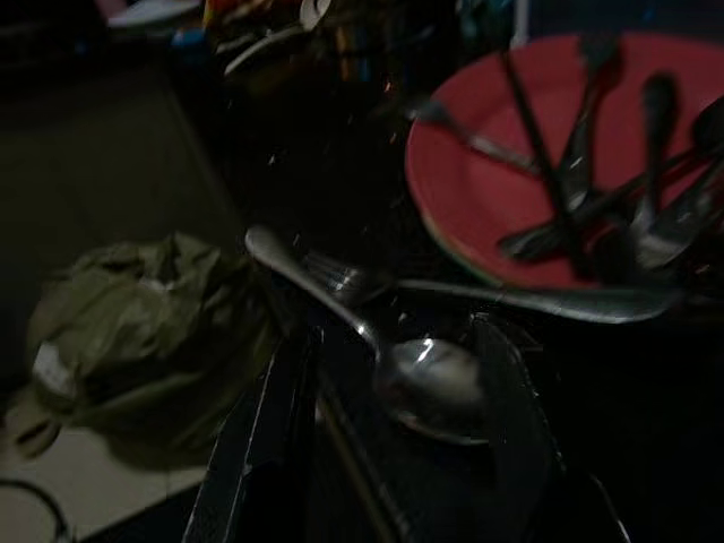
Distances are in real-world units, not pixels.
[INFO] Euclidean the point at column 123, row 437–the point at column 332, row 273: 85.8 cm.
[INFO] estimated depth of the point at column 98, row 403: 86.9 cm.
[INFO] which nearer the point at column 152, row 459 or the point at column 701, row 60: The point at column 701, row 60.
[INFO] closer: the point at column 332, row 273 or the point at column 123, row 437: The point at column 332, row 273.
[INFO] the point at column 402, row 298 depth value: 25.2 cm.
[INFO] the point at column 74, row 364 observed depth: 84.7 cm.
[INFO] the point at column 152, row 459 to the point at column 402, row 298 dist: 91.0 cm.
